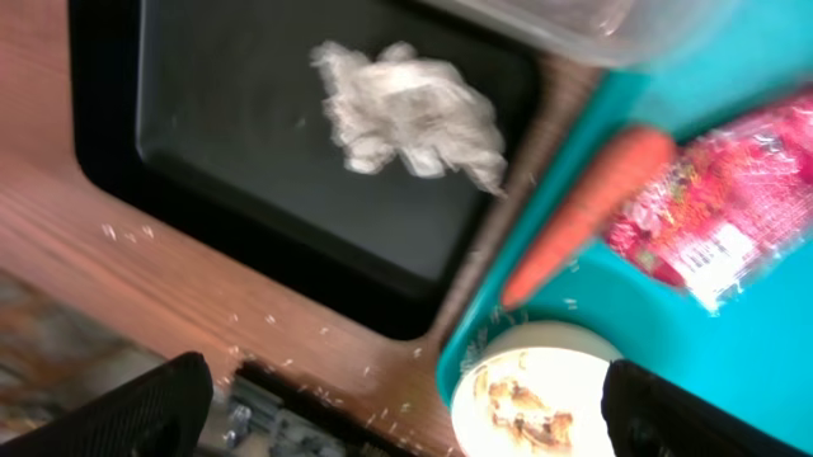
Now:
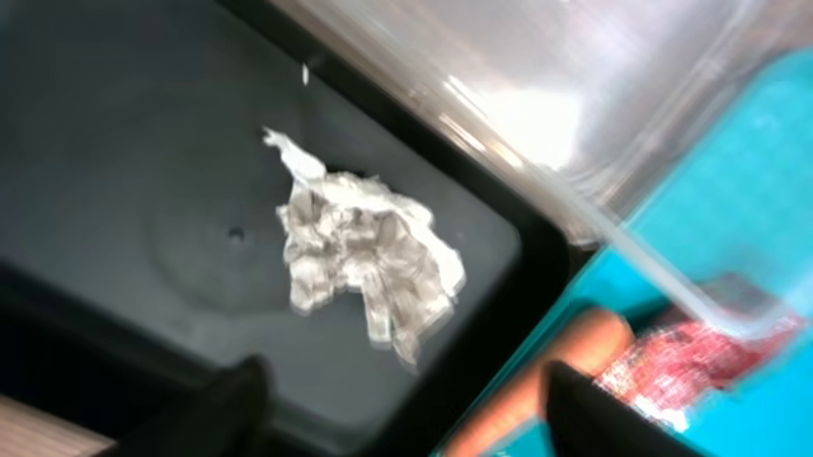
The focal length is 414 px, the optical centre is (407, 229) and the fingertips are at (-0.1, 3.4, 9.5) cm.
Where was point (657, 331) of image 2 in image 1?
[717, 136]
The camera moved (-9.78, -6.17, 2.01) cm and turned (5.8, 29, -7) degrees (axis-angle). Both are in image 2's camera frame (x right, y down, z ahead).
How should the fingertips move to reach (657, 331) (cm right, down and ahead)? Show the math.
Match in image 1: (717, 136)
Lens distortion: small
Corrected for the turn = (717, 136) rotated by (-5.8, -29, 7) degrees = (467, 213)
Shift in x = 467 - 657 = -190 px
Pixels from centre = 467 - 407 = 60 px
Depth = (focal length · move right - pixels from centre · move ahead) / shift = (414 · (-9.78) - 60 · 2.01) / (-190) = (-4048.92 - 120.6) / (-190) = -4169.52 / (-190) = 21.9 cm
Right of the camera ≈ 13.4 cm
Down from the camera ≈ 5.5 cm
Offset = (right, down, depth) - fingertips = (13.4, 5.5, 21.9) - (-0.1, 3.4, 9.5) = (13.5, 2.1, 12.4) cm
If I closed now, would that point be between the fingertips? no
